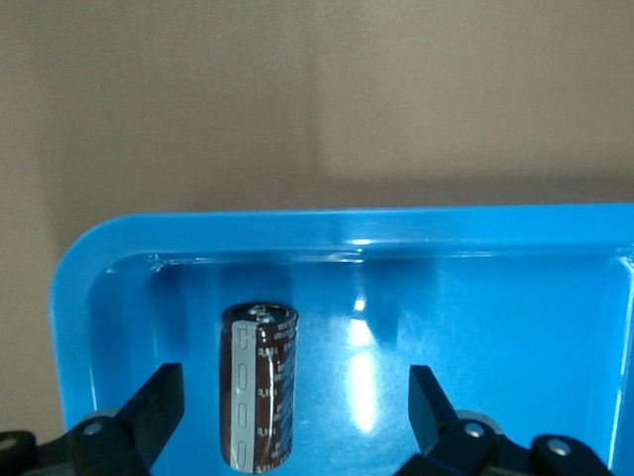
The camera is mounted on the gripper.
dark brown capacitor in view ... yes
